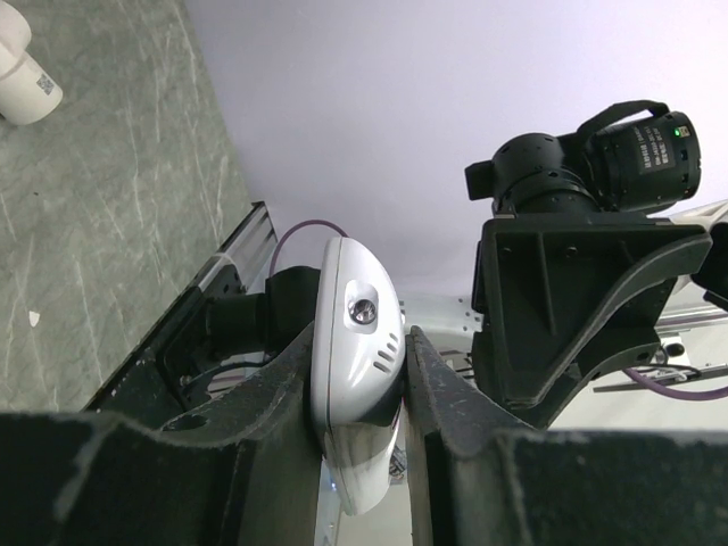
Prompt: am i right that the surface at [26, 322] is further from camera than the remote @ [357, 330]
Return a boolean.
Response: True

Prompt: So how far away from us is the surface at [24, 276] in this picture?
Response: 322 mm.

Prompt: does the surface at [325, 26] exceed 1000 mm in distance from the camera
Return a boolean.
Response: False

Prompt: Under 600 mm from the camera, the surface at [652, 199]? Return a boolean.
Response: True

